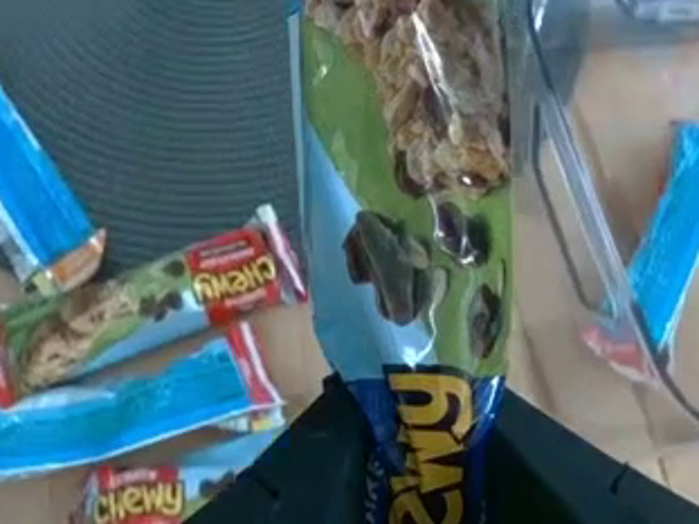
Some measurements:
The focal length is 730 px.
the point at x=547, y=372 depth from viewpoint - 30 centimeters
the point at x=160, y=95 depth (from camera) - 33 centimeters
closer to camera (the point at x=655, y=131 vs the point at x=34, y=383) - The point at x=34, y=383
the point at x=1, y=113 z-depth - 31 centimeters
